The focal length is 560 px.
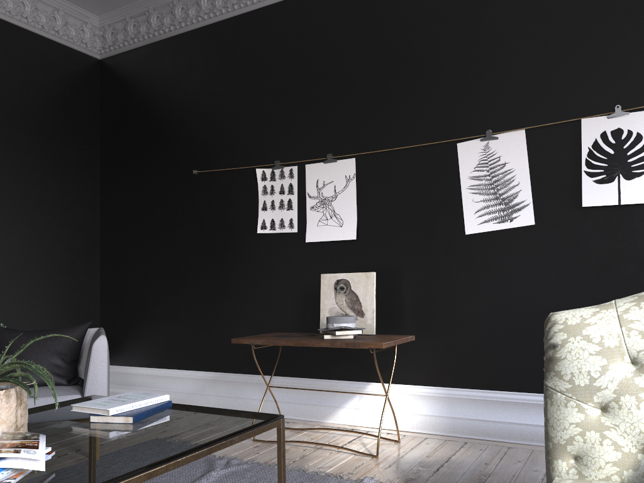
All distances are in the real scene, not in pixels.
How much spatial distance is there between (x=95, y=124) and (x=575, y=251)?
477cm

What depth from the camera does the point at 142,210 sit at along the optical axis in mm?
5504

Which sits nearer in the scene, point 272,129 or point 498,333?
point 498,333

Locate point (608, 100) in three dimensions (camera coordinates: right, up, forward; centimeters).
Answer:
(181, 96, 353)

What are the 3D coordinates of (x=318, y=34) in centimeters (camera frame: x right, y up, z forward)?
(-3, 180, 460)

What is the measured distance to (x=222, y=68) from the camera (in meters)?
5.08

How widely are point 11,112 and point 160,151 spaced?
4.34 feet

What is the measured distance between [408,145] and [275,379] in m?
2.18

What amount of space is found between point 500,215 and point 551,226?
0.34 meters

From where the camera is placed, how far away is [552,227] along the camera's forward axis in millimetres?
3656

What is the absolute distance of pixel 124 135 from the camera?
568cm

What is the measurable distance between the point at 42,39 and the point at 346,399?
4390 millimetres

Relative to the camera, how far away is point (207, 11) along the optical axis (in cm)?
512

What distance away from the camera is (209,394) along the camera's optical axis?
16.3 ft

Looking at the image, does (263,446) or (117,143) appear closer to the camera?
(263,446)

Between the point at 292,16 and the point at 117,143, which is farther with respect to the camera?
the point at 117,143

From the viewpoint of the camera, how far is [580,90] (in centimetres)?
361

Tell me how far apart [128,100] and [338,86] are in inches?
95.0

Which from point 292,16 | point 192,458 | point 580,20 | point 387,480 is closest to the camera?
point 192,458

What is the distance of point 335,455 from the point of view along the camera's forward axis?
138 inches

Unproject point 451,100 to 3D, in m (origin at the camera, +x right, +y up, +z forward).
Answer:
(0.93, 1.10, 4.03)

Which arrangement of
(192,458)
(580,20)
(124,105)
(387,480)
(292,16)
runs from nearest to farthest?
(192,458) → (387,480) → (580,20) → (292,16) → (124,105)

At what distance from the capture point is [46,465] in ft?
5.21
